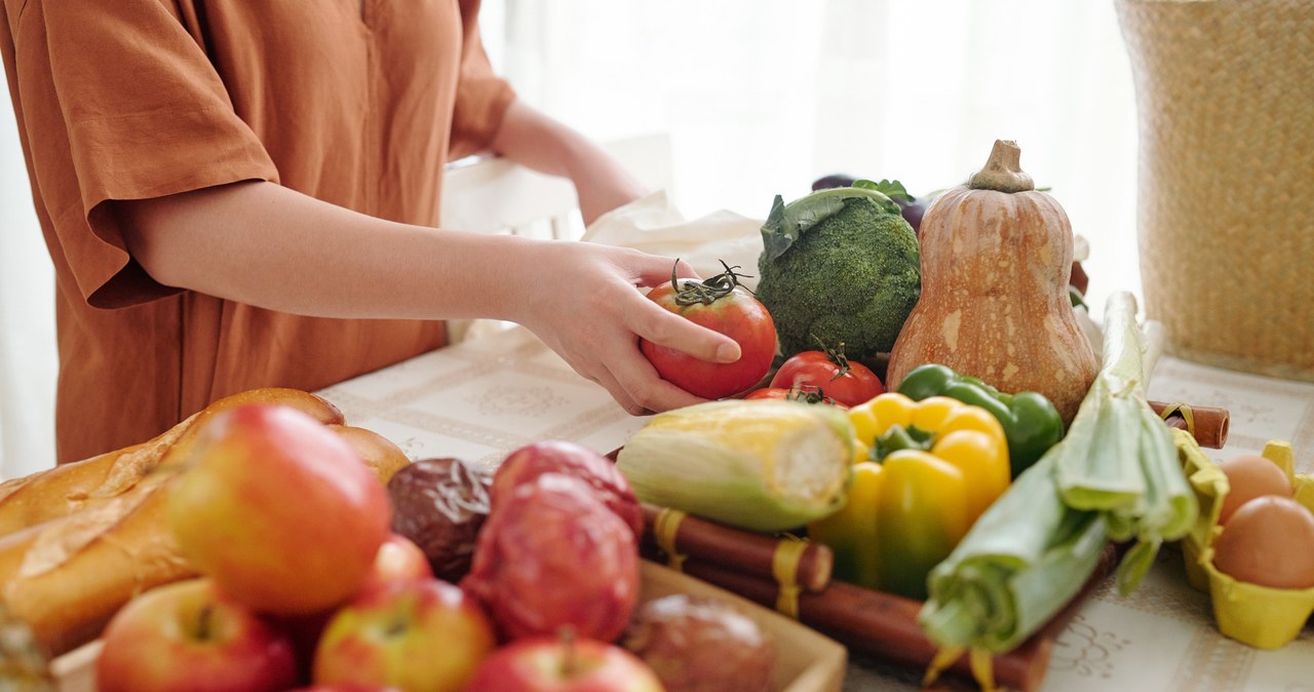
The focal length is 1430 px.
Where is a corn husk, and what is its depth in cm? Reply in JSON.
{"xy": [742, 462], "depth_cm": 73.7}
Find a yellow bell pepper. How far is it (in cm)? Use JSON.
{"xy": [912, 490], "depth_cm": 75.2}
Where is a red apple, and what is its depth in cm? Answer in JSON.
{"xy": [279, 509], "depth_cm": 60.7}
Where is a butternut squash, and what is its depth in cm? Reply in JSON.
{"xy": [998, 291], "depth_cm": 100.4}
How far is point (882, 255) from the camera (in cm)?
114.2
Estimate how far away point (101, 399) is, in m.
1.33
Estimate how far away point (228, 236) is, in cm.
110.5
